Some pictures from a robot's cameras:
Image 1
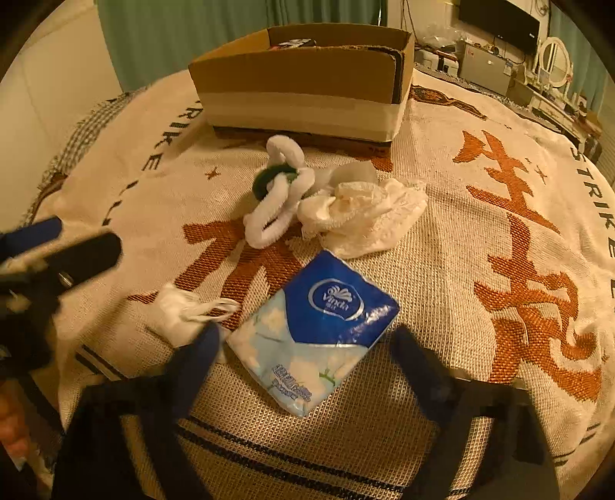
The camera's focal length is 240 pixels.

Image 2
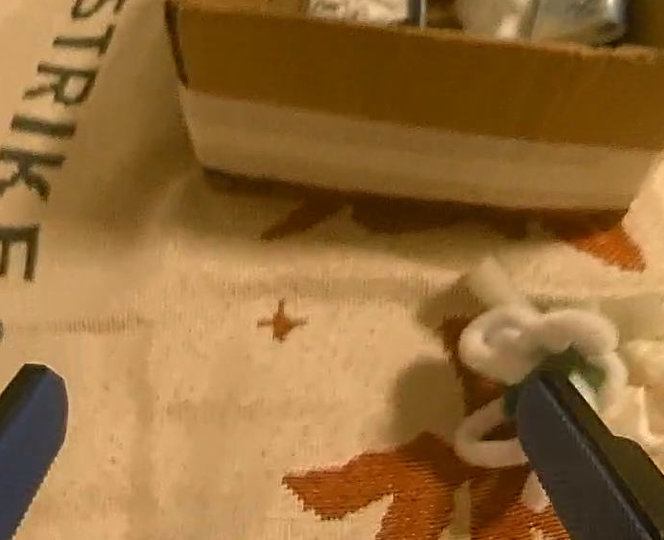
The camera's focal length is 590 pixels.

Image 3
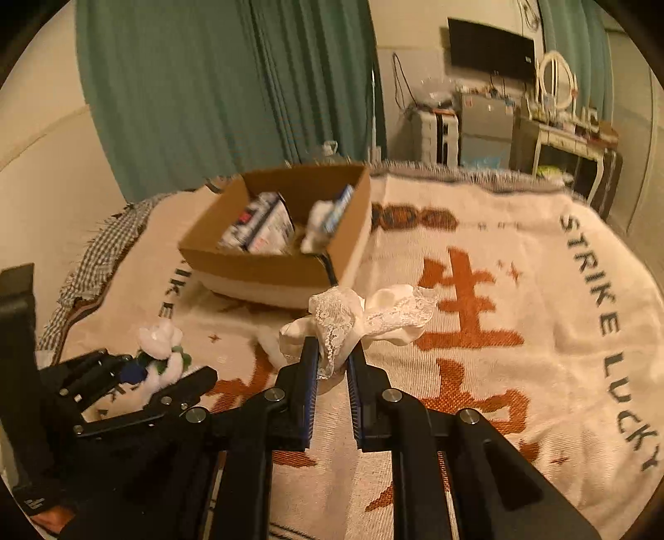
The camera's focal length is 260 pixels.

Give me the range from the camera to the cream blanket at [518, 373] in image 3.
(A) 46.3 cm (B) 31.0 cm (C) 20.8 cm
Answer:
C
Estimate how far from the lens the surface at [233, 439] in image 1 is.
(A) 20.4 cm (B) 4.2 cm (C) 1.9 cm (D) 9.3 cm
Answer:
D
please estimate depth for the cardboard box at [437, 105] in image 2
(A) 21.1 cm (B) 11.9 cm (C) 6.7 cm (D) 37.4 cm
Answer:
A
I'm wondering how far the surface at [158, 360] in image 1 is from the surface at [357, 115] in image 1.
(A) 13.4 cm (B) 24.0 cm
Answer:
B
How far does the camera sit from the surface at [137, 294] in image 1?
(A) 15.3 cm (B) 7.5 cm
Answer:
A
